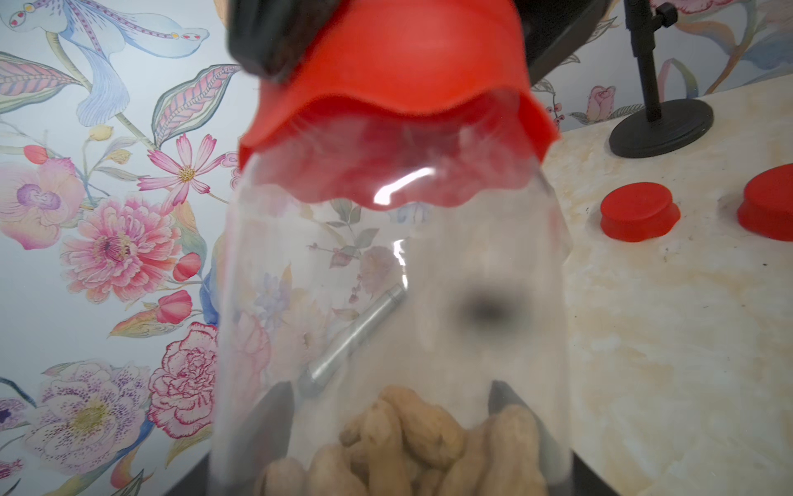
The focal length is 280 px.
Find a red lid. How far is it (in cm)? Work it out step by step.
Pixel: (640, 211)
Edges: (631, 184), (645, 239)
Apparent span = sqrt((645 - 631)^2 + (239 - 184)^2) = 57 px
Physical span: about 6.9 cm
Distance from the camera = focal length * physical span / apparent span = 280 * 6.9 / 57 = 33.9 cm
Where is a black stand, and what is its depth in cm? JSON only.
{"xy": [670, 125], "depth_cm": 39.5}
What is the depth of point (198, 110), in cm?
39.1
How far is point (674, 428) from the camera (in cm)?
21.1
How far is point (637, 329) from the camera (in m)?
0.267
